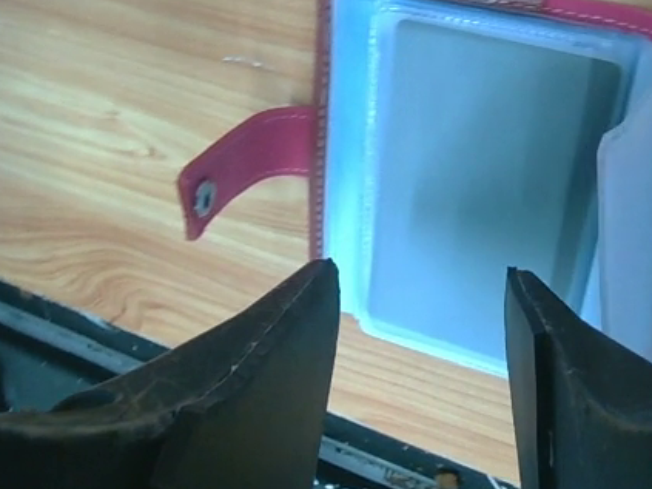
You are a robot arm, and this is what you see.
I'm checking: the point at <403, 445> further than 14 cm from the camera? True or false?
true
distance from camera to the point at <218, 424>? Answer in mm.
81 mm
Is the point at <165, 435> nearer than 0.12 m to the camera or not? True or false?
true
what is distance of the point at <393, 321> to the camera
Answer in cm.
19.2 cm
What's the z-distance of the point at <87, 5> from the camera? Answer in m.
0.217 m
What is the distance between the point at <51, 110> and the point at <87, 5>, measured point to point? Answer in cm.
4.5 cm
